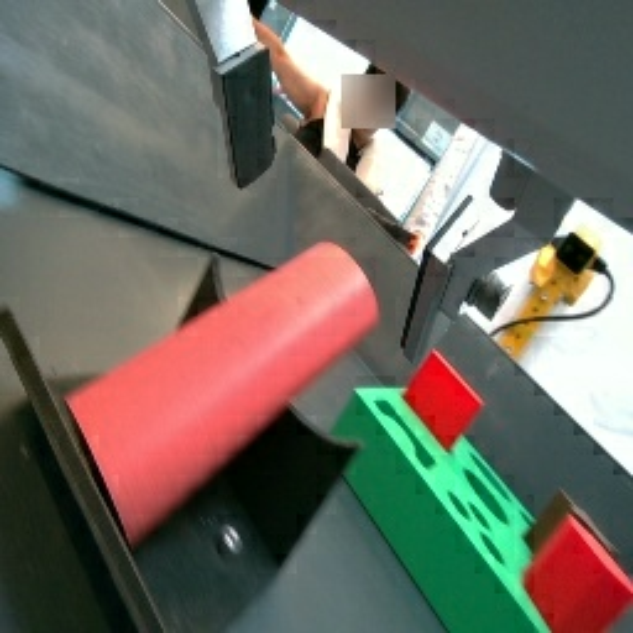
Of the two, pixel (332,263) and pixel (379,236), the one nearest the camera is pixel (332,263).
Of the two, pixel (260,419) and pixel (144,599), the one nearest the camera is pixel (144,599).
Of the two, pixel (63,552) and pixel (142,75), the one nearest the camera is pixel (63,552).
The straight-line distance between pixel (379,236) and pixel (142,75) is 38.9 centimeters.
